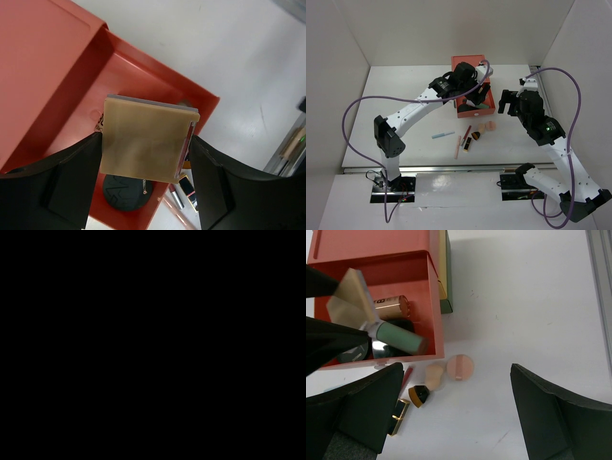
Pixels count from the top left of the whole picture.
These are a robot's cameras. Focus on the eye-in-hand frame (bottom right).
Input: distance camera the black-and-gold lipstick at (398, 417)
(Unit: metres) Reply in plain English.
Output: From the lens, the black-and-gold lipstick at (398, 417) is about 0.399 m away.
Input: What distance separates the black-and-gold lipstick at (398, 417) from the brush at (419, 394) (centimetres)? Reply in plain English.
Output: The straight-line distance between the black-and-gold lipstick at (398, 417) and the brush at (419, 394) is 6.5 cm.
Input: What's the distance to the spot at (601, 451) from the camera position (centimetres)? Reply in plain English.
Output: Measured from the camera, the spot at (601, 451) is 5.6 cm away.
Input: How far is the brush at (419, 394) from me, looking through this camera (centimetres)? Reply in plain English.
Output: The camera sees the brush at (419, 394) at a depth of 40.2 cm.
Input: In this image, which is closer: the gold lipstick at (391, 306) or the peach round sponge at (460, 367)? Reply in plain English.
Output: Of the gold lipstick at (391, 306) and the peach round sponge at (460, 367), the one in front from the camera's view is the gold lipstick.
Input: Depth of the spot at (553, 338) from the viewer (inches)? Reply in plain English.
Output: The estimated depth of the spot at (553, 338) from the camera is 16.7 in.
